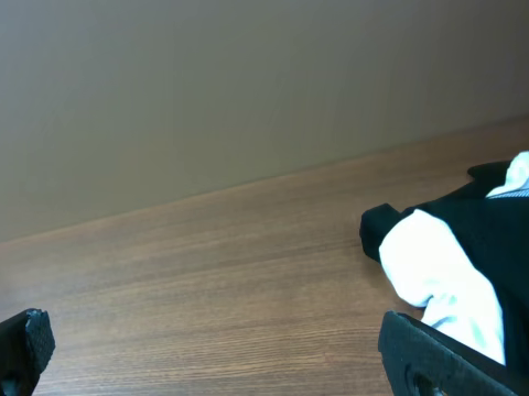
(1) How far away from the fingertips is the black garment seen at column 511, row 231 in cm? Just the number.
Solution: 35.0
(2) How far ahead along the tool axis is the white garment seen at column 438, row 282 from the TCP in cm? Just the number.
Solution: 15.9
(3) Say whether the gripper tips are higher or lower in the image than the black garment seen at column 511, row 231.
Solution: lower
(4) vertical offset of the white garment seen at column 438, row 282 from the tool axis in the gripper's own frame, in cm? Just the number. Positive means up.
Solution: -10.9
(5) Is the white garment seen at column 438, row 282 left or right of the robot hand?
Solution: right
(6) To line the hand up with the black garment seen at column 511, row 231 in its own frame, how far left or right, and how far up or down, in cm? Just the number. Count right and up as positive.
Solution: [26.6, -9.1]
